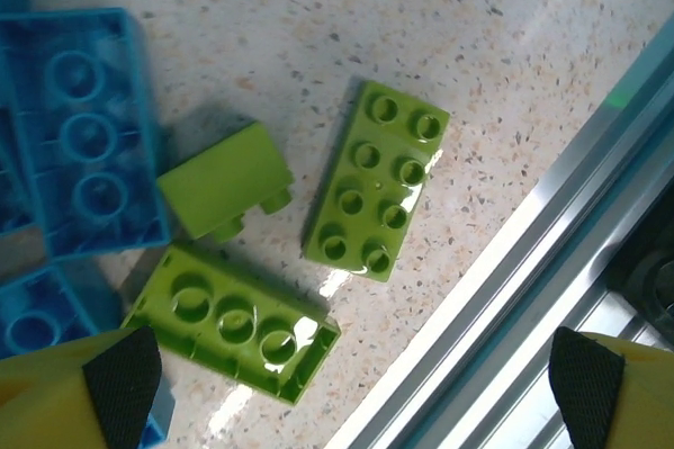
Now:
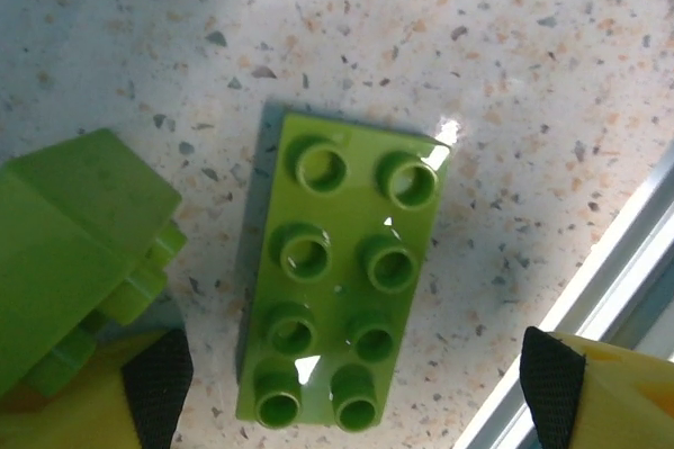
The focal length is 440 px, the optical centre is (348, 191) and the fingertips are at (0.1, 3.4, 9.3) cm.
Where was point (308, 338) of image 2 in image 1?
[360, 205]
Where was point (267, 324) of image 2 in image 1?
[338, 195]
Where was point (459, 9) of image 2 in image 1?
[461, 46]
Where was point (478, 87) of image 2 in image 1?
[466, 89]
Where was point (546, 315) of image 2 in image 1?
[492, 239]
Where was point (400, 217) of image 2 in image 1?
[419, 146]
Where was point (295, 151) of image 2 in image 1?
[371, 98]
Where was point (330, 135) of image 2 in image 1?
[389, 94]
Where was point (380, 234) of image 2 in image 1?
[407, 155]
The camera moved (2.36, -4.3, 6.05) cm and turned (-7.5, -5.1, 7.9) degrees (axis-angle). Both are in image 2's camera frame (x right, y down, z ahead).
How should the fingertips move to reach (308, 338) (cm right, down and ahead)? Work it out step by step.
In image 1: (360, 205)
Lens distortion: small
With the camera's turn undone = (360, 205) rotated by (7.5, 5.1, -7.9) degrees = (397, 143)
Shift in y = 143 - 338 = -195 px
Pixels from centre = 143 - 191 = -48 px
Depth = (focal length * move down - pixels from centre * move ahead) / shift = (440 * (-4.3) - (-48) * 6.05) / (-195) = (-1892 - (-290.4)) / (-195) = -1601.6 / (-195) = 8.2 cm
Right of the camera = (x - centre x) * depth / focal length = (308 - 348) * 8.2 / 440 = -0.7 cm
Down from the camera = (y - centre y) * depth / focal length = (338 - 191) * 8.2 / 440 = 2.7 cm
Offset = (right, down, depth) - fingertips = (-0.7, 2.7, 8.2) - (0.1, 3.4, 9.3) = (-0.8, -0.7, -1.1) cm
If I closed now, would that point be between the fingertips? maybe
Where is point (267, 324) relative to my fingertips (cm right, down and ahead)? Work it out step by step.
In image 1: (338, 195)
Lens distortion: small
With the camera's turn undone = (338, 195) rotated by (7.5, 5.1, -7.9) degrees = (374, 136)
Shift in y = 136 - 324 = -188 px
Pixels from centre = 136 - 191 = -55 px
Depth = (focal length * move down - pixels from centre * move ahead) / shift = (440 * (-4.3) - (-55) * 6.05) / (-188) = (-1892 - (-332.75)) / (-188) = -1559.25 / (-188) = 8.3 cm
Right of the camera = (x - centre x) * depth / focal length = (267 - 348) * 8.3 / 440 = -1.5 cm
Down from the camera = (y - centre y) * depth / focal length = (324 - 191) * 8.3 / 440 = 2.5 cm
Offset = (right, down, depth) - fingertips = (-1.5, 2.5, 8.3) - (0.1, 3.4, 9.3) = (-1.6, -0.9, -1.0) cm
If I closed now, would that point be between the fingertips? maybe
